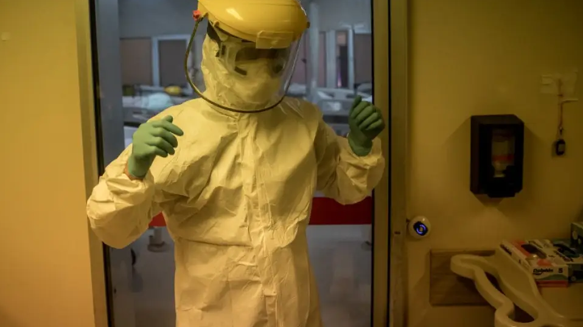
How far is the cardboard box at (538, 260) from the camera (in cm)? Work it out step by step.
Endpoints: (499, 245), (567, 284)
True size ≈ 22.7 cm
Size in pixels = √((567 − 499)² + (284 − 245)²) = 78 px
Focal length ≈ 450 px
Distance from the camera = focal length × true size ÷ size in pixels = 450 × 22.7 ÷ 78 = 131.0 cm
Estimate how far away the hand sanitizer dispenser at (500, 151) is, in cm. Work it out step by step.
Endpoints: (496, 114), (496, 198)
True size ≈ 26.4 cm
Size in pixels = 198 − 114 = 84 px
Distance from the camera = focal length × true size ÷ size in pixels = 450 × 26.4 ÷ 84 = 141.4 cm
